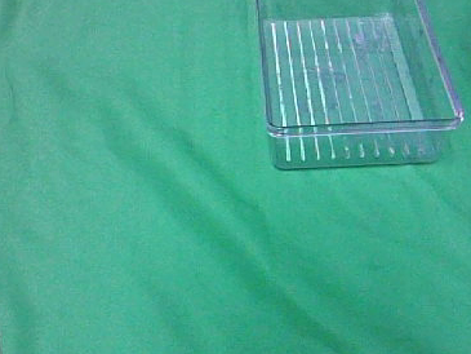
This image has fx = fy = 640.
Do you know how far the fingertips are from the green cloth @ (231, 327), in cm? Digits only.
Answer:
27.2
